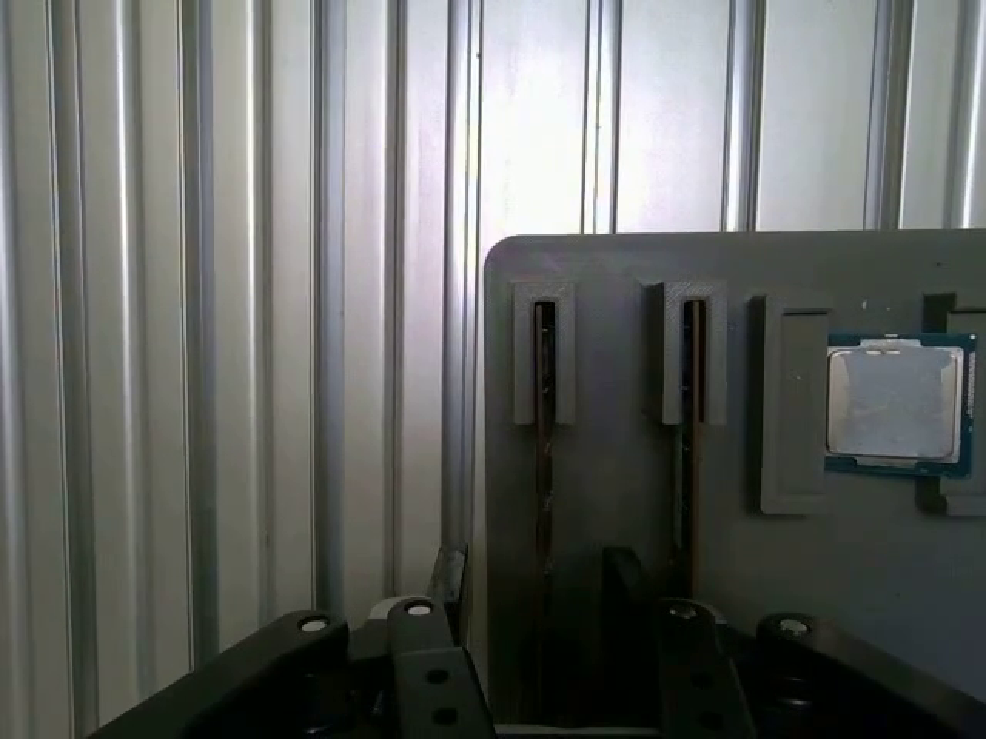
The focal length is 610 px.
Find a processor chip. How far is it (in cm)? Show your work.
Location: (902, 388)
Edges: (899, 474), (901, 335)
Size in the image = √((901 − 899)² + (474 − 335)²) = 139 px
True size ≈ 3.6 cm
Depth = focal length × true size ÷ size in the image = 610 × 3.6 ÷ 139 = 15.8 cm
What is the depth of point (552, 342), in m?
0.153
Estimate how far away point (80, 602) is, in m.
0.188
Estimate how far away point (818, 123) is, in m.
0.166
